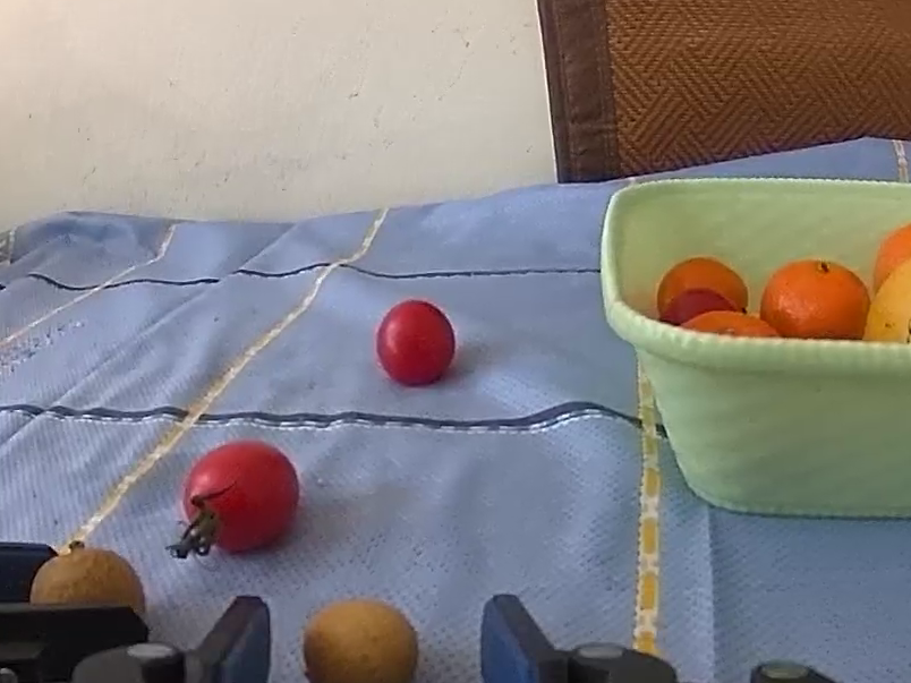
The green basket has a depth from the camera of 6.6 in.
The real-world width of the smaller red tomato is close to 1.1 in.
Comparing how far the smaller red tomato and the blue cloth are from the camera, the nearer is the blue cloth.
